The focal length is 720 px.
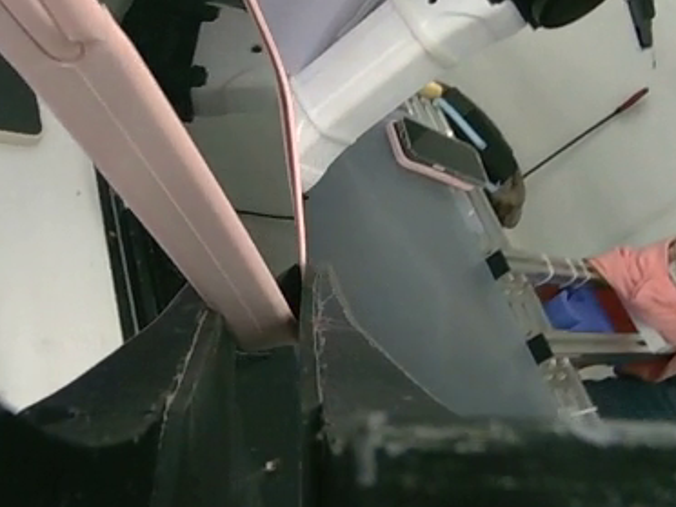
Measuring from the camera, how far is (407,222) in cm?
87.1

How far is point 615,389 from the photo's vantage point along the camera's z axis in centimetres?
108.5

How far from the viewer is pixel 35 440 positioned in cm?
4.1

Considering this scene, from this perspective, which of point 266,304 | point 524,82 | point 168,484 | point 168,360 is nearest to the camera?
point 168,484

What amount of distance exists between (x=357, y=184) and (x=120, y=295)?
37.5 cm

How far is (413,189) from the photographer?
3.014 ft

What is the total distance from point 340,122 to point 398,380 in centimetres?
40.0

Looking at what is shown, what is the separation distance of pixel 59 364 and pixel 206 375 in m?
0.427

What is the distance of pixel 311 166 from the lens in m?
0.500

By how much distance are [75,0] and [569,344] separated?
2.968ft

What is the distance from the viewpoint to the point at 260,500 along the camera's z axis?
1.721ft

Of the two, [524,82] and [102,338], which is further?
[524,82]

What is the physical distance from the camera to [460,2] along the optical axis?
1.400 feet

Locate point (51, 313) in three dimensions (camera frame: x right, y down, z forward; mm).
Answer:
(-202, 42, 496)

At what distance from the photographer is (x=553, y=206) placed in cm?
248.0

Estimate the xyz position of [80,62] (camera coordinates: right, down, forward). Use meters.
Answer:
(-0.027, -0.020, 0.071)

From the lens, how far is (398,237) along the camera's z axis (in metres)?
0.841

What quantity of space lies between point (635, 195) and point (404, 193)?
1651 mm

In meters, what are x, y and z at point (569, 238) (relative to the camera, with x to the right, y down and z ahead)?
(0.770, -0.053, 2.444)

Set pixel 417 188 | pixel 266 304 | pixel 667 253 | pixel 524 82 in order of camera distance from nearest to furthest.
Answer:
pixel 266 304, pixel 417 188, pixel 667 253, pixel 524 82

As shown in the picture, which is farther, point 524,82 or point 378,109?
point 524,82

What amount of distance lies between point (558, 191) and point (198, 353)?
2.502 m
